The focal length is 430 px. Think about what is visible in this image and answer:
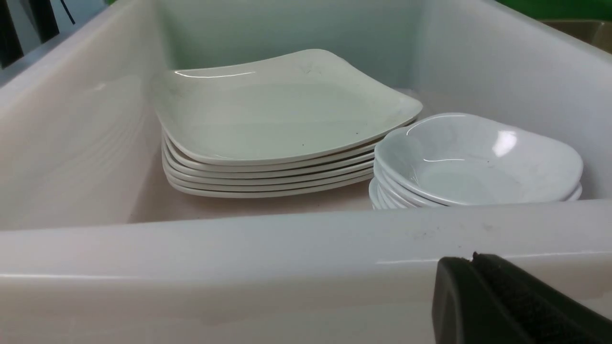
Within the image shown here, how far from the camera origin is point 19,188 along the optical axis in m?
0.242

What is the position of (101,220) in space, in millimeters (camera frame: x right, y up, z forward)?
(-157, -33, 330)

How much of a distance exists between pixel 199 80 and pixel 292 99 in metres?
0.116

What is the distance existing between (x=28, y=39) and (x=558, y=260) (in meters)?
0.932

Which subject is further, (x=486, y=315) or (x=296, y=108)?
(x=296, y=108)

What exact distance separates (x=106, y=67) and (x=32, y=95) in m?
0.116

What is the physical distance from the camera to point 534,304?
94 millimetres

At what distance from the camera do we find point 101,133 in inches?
13.54

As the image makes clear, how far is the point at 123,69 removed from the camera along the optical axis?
15.78 inches

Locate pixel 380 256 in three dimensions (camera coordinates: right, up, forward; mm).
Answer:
(23, -25, 136)

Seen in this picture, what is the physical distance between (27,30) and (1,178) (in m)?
0.723

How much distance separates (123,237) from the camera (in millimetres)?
147

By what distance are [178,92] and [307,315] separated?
0.406 meters

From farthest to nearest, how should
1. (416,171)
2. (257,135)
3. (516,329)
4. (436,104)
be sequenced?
(436,104) → (257,135) → (416,171) → (516,329)

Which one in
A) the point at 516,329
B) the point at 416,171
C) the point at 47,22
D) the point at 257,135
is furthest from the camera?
the point at 47,22

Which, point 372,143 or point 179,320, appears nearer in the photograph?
point 179,320

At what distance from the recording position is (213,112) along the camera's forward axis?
0.479 meters

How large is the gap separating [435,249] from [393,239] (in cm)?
1.3

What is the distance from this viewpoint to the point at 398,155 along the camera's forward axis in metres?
0.336

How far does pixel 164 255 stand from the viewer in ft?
0.460

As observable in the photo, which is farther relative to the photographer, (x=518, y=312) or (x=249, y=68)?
(x=249, y=68)

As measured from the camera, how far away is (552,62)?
330 mm

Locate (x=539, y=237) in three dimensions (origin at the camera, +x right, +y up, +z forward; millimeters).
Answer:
(74, -19, 138)
